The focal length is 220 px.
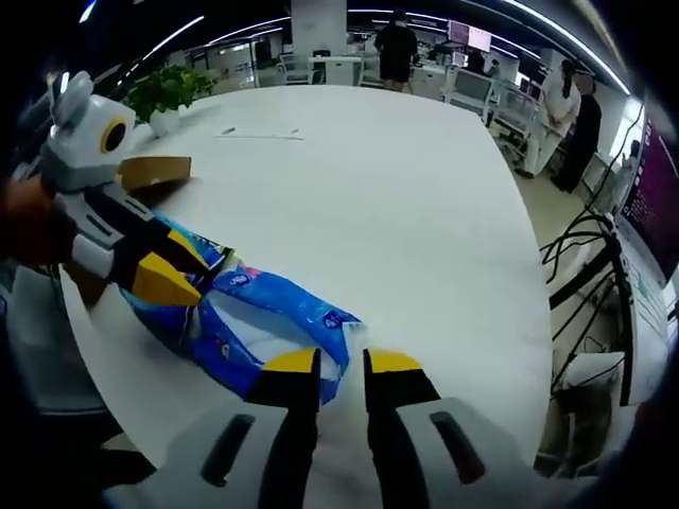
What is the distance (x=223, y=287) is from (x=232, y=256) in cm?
9.1

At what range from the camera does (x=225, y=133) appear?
486 mm

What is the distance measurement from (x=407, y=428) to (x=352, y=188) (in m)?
0.295

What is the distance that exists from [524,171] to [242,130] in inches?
109.19

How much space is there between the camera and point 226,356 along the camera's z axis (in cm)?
13.3

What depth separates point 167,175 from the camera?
283 mm

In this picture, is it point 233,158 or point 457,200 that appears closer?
point 457,200

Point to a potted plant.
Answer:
(170, 87)

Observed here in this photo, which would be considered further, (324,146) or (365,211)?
(324,146)

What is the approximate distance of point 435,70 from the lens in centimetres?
197.6

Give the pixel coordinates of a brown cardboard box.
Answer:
(155, 169)

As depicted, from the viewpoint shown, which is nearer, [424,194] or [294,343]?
[294,343]

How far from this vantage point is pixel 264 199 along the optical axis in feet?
0.965

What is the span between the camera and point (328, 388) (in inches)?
4.51

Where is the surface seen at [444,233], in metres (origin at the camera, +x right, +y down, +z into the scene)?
(0.127, -0.021, 0.254)

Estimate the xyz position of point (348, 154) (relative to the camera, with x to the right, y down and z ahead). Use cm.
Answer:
(1.4, -17.0, 36.9)

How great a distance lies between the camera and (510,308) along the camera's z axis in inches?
7.42

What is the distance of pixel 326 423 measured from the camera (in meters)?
0.136

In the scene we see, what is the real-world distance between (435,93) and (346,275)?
2.956 meters
